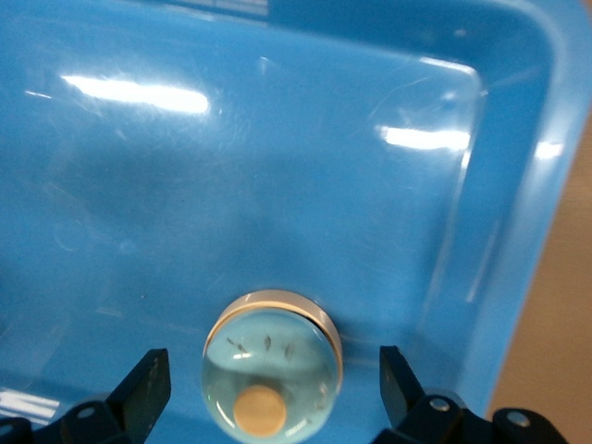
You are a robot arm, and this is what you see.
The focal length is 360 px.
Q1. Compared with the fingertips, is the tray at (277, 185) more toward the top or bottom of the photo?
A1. Top

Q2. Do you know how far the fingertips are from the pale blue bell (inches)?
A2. 1.0 inches

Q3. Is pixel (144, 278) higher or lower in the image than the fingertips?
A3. Higher

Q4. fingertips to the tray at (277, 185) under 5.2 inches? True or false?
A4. True

